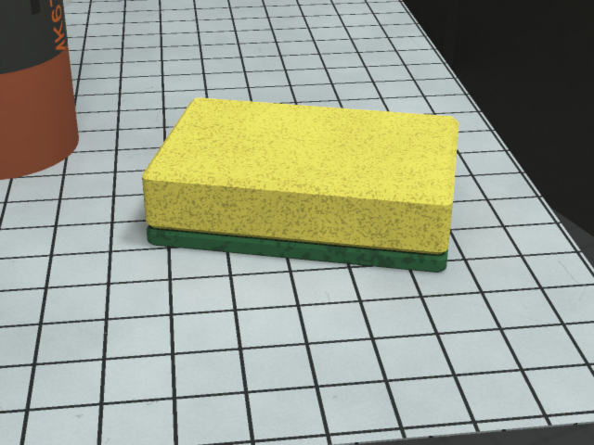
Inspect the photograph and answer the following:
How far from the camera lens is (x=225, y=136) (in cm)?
32.9

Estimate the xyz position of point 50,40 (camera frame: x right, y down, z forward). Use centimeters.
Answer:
(-8.7, -6.4, 35.0)

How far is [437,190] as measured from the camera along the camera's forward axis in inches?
11.71

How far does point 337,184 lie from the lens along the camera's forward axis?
300 millimetres

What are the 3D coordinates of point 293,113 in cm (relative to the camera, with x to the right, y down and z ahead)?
(-0.1, -3.8, 34.6)

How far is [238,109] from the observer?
34.8 centimetres

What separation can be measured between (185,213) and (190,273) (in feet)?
0.063

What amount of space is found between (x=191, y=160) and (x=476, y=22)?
2.802m

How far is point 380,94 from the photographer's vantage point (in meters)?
0.428

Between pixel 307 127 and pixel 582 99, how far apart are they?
7.501 feet

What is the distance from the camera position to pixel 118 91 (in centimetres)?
43.0

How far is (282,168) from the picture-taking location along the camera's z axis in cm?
31.0

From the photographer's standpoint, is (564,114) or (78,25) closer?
(78,25)

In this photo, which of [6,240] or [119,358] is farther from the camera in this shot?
[6,240]

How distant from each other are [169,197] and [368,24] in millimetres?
232

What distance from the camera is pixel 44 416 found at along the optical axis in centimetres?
24.9
